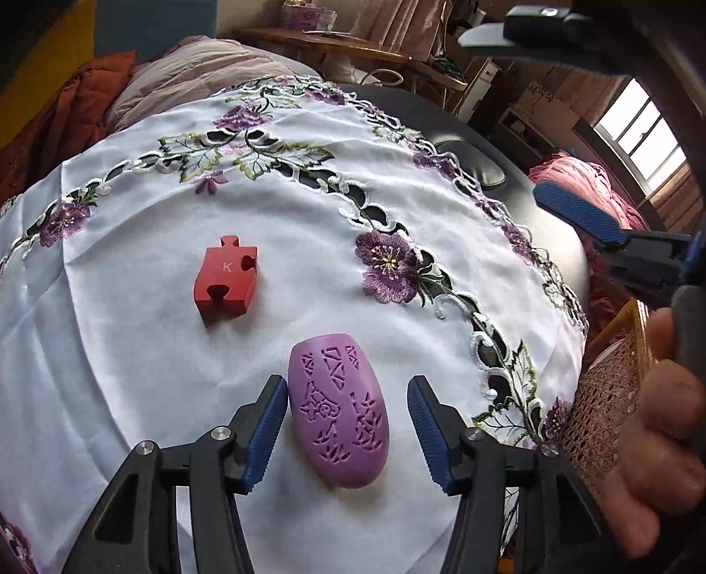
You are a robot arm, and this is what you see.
The range from the camera to the spot at (x=195, y=313) is 0.137 m.
Weighing the spot at (x=482, y=265) against the spot at (x=418, y=164) for camera distance, the nearer is the spot at (x=482, y=265).
In the real scene, the spot at (x=482, y=265) and the spot at (x=195, y=313) are separated by 0.225 m, point to point.
The scene depth at the spot at (x=212, y=345) is 0.132 m.
The scene depth at the spot at (x=395, y=332) is 0.164 m.
